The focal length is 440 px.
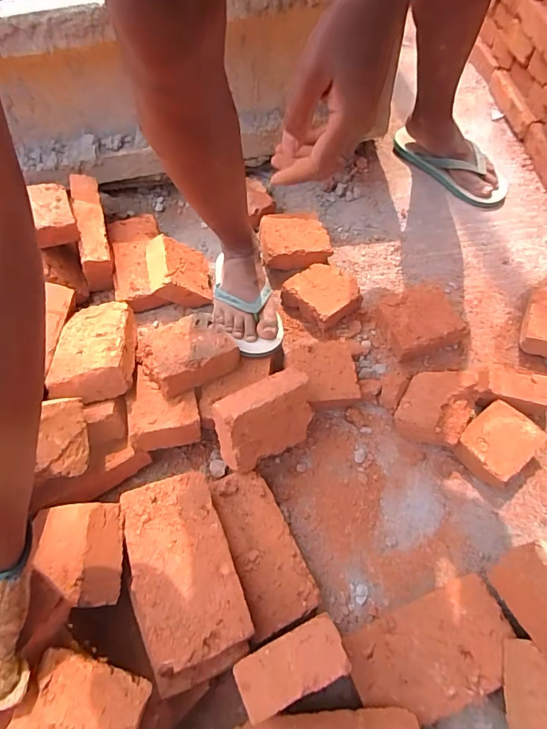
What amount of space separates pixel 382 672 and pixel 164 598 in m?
0.261

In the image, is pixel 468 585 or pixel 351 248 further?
pixel 351 248

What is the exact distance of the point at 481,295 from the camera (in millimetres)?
826

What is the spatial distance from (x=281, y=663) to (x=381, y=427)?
0.392 meters

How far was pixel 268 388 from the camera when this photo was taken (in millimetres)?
622

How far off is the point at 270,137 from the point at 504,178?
1.633 feet

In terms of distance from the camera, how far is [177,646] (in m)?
0.445

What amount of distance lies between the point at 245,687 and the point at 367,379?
458 mm

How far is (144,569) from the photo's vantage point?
49.0cm

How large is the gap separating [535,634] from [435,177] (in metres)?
0.836

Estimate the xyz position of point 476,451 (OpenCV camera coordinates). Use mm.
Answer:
(287, 123, 641)

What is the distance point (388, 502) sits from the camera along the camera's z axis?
0.660 meters

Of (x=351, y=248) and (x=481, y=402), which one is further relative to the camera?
(x=351, y=248)

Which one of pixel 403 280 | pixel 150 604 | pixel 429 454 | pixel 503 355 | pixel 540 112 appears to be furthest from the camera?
pixel 540 112

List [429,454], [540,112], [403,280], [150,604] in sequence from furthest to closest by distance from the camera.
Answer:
[540,112] > [403,280] > [429,454] > [150,604]

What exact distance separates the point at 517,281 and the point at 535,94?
451mm

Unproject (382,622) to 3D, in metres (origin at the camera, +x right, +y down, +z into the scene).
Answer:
(0.128, 0.304, 0.537)

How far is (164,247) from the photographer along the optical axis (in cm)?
75.9

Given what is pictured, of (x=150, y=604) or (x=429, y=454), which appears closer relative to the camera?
(x=150, y=604)

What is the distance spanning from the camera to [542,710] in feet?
1.471

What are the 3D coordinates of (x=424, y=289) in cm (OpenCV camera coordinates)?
(26.0, -13.1, 77.0)

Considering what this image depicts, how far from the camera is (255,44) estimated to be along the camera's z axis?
756mm

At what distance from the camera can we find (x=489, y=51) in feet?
3.423
